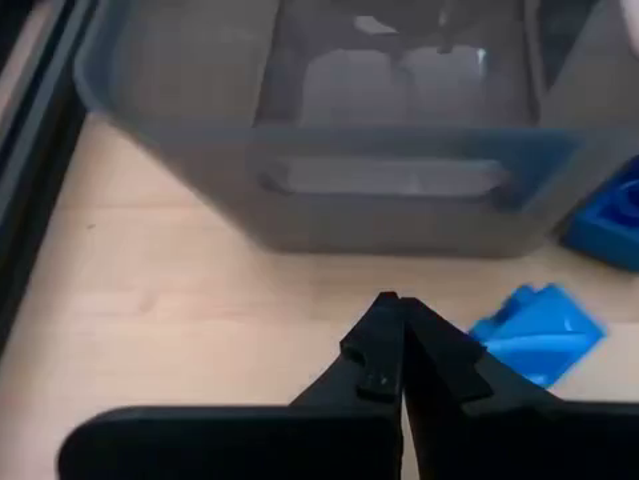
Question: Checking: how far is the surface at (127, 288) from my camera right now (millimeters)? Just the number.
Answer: 173

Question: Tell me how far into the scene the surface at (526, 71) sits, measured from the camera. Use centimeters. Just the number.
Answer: 18.1

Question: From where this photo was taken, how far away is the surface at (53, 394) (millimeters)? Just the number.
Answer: 161

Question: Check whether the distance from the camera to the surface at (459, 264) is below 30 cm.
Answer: yep

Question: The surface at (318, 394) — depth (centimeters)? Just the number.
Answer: 6.0

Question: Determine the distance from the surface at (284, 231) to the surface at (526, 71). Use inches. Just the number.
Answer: 5.1

